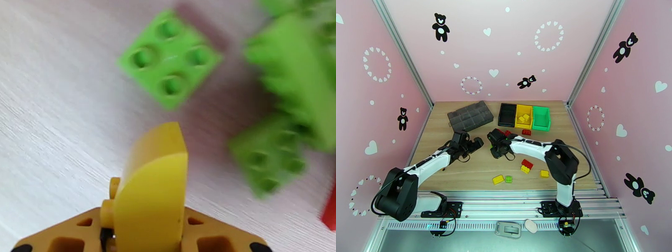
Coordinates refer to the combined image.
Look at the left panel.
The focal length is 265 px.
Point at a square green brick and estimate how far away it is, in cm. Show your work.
Location: (170, 57)
Edge pixels: (140, 33), (198, 85)
Span in the image = sqrt((198 - 140)^2 + (85 - 33)^2) = 78 px
Actual span: about 3.2 cm
Distance from the camera = focal length * actual span / span in the image = 265 * 3.2 / 78 = 10.9 cm
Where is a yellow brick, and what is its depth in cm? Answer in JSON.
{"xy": [154, 192], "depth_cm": 6.2}
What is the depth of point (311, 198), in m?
0.12
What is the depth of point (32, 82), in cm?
13.4
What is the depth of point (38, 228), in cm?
14.1
